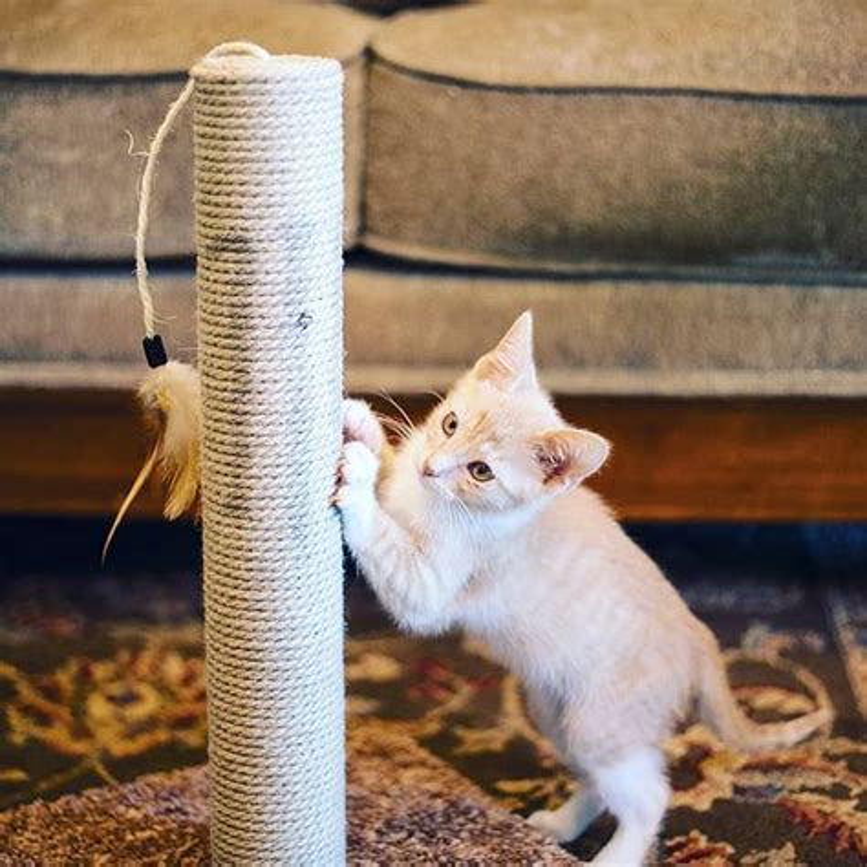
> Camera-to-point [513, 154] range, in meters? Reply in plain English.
Measured from the camera, point [513, 154] is 1.50 meters away.
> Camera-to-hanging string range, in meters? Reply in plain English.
Measured from the camera, the hanging string is 1.20 meters away.
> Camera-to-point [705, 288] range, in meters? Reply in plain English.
Measured from the camera, point [705, 288] is 1.53 meters away.
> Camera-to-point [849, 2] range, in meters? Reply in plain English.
Measured from the camera, point [849, 2] is 1.53 meters away.
